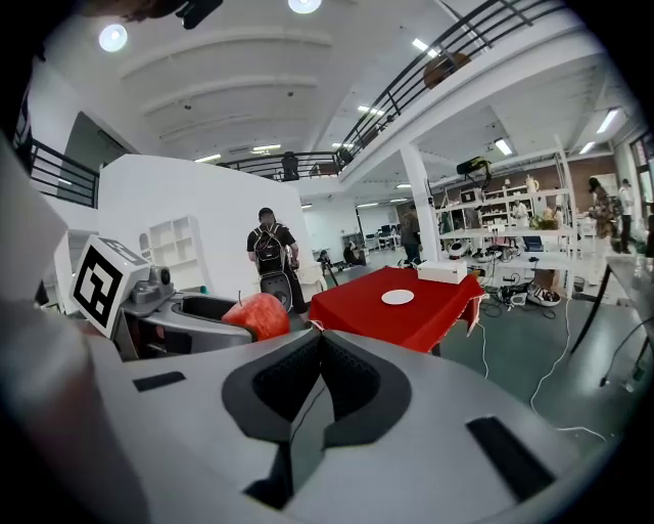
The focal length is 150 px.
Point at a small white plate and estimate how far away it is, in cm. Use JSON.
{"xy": [398, 298], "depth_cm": 69.0}
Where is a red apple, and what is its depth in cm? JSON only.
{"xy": [258, 317], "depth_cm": 15.1}
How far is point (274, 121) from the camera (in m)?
4.570
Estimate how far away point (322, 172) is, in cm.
448.0
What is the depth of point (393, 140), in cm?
228.3
